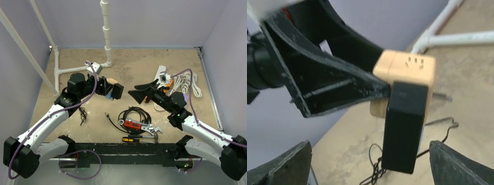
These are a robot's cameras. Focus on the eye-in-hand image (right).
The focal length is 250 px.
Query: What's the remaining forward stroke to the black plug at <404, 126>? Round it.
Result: about 4 cm
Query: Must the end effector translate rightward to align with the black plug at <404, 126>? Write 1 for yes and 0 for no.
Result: 1
